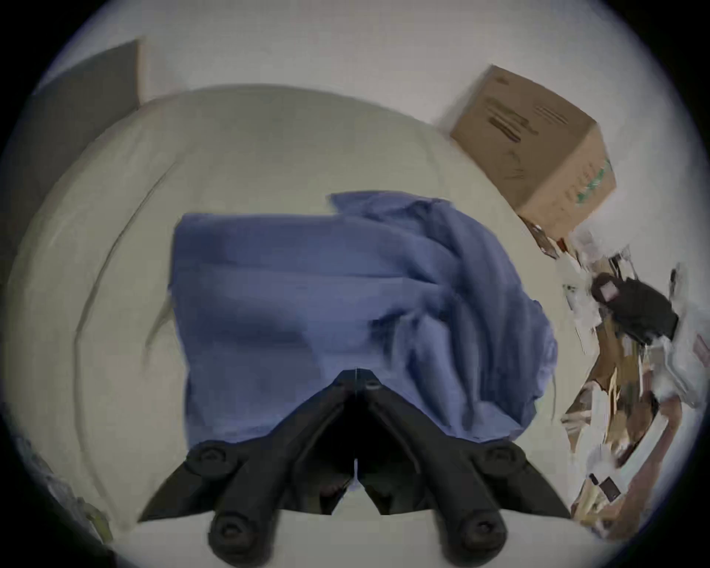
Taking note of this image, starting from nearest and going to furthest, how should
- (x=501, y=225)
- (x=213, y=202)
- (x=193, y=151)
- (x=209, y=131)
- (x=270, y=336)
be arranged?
(x=270, y=336)
(x=213, y=202)
(x=193, y=151)
(x=209, y=131)
(x=501, y=225)

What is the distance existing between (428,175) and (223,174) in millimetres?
377

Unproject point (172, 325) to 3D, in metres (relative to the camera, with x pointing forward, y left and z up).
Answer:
(0.127, 0.148, -0.033)

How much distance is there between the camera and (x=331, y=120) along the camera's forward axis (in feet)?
1.272

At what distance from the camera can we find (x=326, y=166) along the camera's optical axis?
10.96 inches

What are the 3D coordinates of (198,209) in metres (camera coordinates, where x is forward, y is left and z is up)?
(0.176, 0.169, 0.081)

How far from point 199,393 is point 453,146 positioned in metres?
0.972

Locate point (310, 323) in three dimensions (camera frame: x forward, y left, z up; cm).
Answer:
(16.2, 3.6, -3.1)

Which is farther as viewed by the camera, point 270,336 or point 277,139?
point 277,139

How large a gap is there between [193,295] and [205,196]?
126 mm

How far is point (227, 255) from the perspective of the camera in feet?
0.522

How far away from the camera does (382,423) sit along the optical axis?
6.7cm

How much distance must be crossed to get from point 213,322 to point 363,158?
0.337 metres

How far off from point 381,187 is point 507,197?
62.3 centimetres

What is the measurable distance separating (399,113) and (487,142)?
391 millimetres

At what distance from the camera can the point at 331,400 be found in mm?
79

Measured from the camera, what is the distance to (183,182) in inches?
7.27

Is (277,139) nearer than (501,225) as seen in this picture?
Yes

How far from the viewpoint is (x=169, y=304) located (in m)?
0.132

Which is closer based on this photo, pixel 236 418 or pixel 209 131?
pixel 236 418

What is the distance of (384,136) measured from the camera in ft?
1.389

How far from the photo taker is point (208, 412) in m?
0.107

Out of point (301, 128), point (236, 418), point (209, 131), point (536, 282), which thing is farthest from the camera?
point (536, 282)
